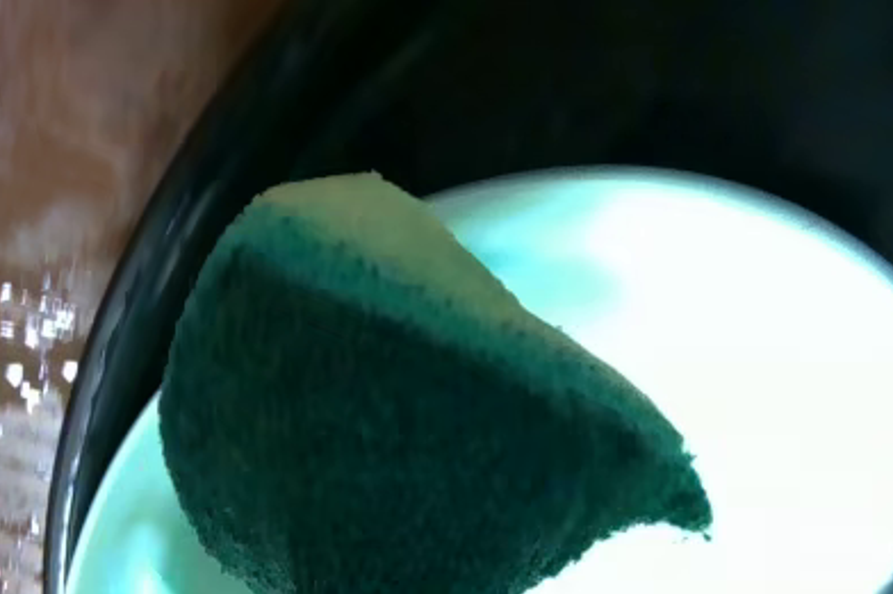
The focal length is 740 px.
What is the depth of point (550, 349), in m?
0.081
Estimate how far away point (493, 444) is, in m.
0.078
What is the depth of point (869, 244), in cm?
15.3
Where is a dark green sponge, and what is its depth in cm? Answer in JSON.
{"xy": [415, 451], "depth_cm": 7.9}
